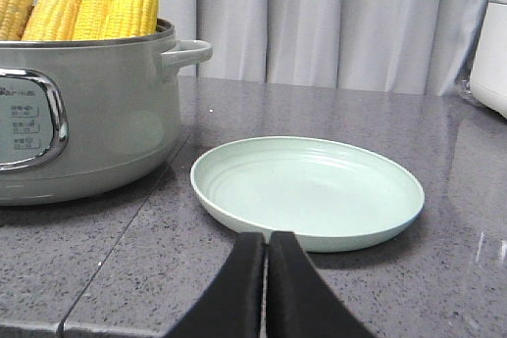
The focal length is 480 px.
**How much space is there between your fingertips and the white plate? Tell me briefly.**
About 31.9 centimeters from the white plate.

